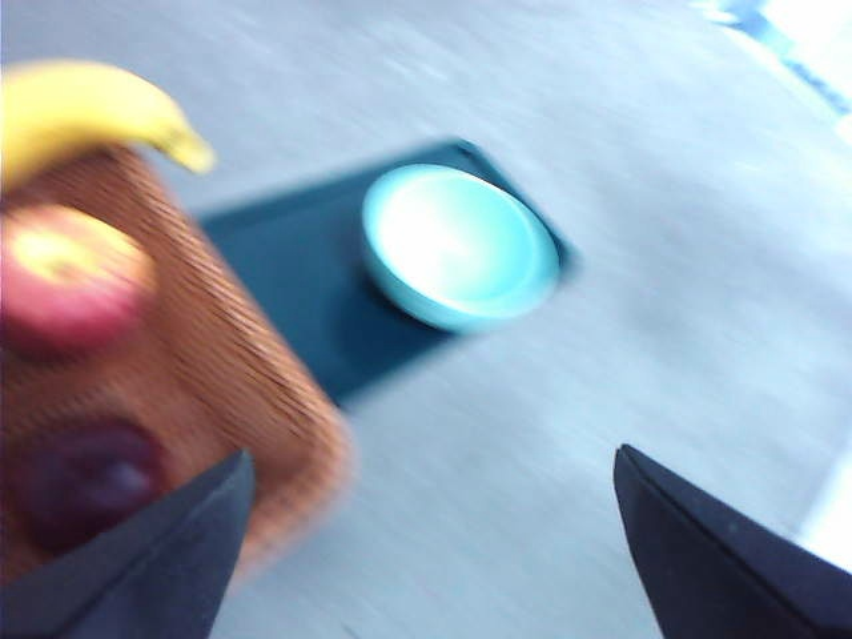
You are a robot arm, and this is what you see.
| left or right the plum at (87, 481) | left |
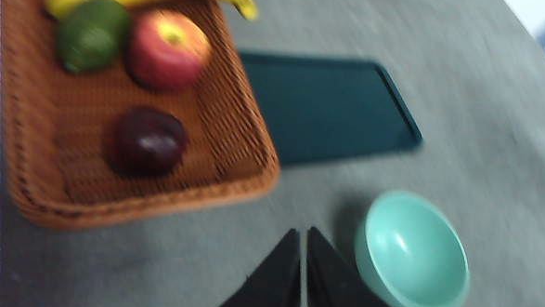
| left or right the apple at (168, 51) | left |
